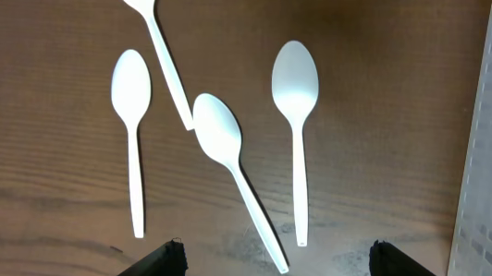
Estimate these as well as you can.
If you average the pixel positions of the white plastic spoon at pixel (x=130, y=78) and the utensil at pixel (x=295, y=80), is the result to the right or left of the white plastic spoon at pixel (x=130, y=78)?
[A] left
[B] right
[B] right

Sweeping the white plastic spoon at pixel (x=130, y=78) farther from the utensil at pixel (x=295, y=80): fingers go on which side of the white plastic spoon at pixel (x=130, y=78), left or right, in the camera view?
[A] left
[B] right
[B] right

